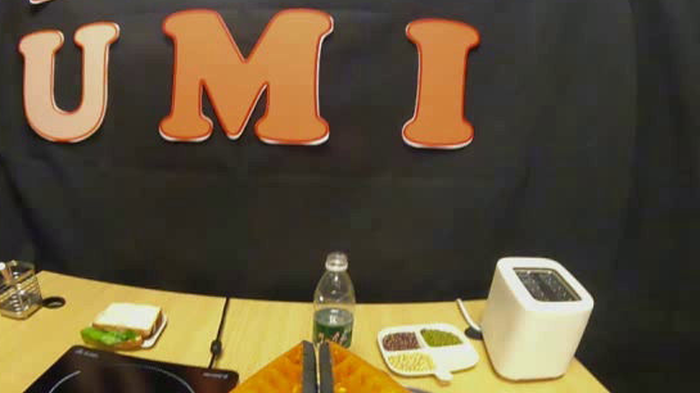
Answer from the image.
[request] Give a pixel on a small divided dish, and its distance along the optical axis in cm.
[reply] x=428, y=347, 64.6 centimeters
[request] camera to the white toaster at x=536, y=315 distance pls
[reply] 50.9 centimeters
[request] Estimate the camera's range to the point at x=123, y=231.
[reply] 80.8 centimeters
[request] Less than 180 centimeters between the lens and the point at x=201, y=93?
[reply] yes
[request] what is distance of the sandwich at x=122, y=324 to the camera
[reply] 57.2 centimeters
